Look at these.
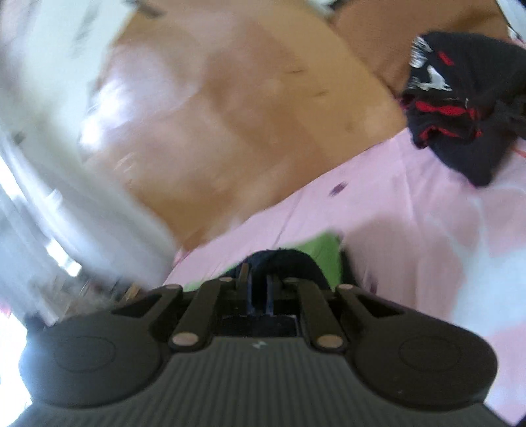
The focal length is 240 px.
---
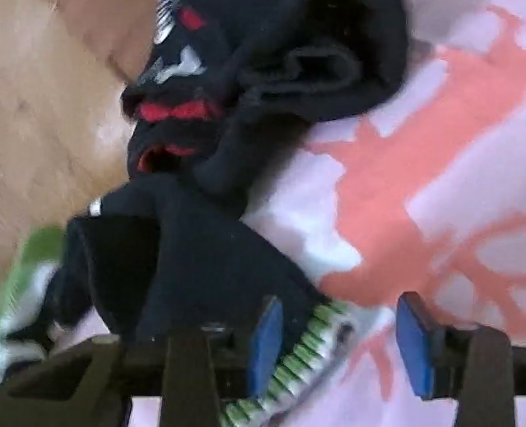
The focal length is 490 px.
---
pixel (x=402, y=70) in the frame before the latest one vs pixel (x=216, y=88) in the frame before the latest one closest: Pixel (x=402, y=70) in the frame before the latest one.
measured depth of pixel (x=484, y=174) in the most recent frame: 16.0 centimetres.
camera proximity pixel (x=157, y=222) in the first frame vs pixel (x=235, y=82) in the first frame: Pixel (x=235, y=82) in the first frame.
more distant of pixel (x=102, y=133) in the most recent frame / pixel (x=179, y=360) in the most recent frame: Pixel (x=102, y=133) in the most recent frame.
